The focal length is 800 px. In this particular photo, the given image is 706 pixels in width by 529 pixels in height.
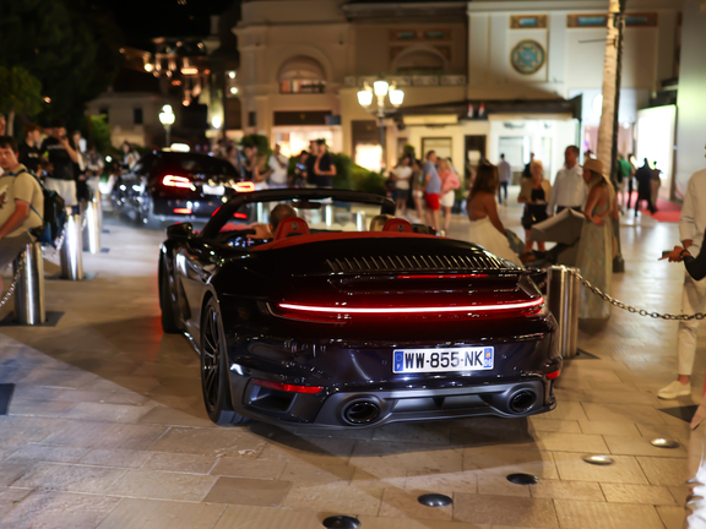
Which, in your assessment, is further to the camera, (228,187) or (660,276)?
(228,187)

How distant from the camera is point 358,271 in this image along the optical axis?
14.0 feet

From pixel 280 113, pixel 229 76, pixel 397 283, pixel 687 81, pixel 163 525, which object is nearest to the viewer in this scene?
pixel 163 525

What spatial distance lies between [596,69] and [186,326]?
3893 cm

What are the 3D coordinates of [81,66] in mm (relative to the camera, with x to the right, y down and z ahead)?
(-14957, -10905, 43806)

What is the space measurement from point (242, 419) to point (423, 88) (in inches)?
1592

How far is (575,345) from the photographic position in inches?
273

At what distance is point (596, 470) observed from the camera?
426 centimetres

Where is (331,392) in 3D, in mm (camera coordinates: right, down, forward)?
(-108, 644, 4018)

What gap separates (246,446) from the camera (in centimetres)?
452

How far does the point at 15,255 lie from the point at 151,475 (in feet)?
14.7

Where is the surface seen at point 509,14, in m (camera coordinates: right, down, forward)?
(8.07, -12.96, 41.44)

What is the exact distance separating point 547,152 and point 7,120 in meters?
23.3

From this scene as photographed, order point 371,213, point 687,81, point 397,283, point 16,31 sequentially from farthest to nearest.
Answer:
point 16,31 > point 687,81 > point 371,213 > point 397,283

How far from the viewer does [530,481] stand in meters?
4.08

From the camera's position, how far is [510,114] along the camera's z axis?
3580cm

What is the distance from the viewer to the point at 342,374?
158 inches

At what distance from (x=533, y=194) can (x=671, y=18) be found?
31.7m

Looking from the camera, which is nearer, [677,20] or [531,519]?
[531,519]

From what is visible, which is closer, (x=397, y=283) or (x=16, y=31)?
(x=397, y=283)

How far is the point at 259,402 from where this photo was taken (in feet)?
14.1

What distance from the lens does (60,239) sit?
1008 cm

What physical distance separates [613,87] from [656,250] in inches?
132
